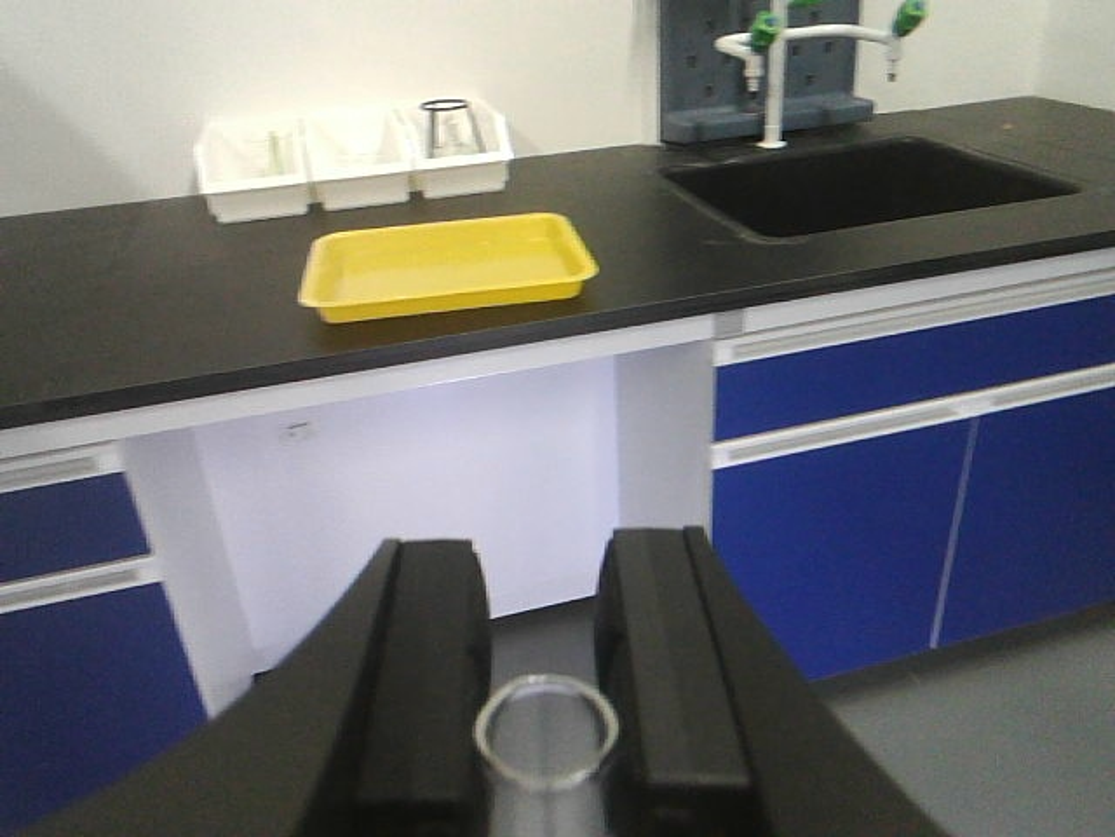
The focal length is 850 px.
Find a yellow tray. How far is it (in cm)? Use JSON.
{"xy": [450, 265], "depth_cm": 111.9}
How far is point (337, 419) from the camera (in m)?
1.334
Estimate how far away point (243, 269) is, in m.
1.136
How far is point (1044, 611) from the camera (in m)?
1.411
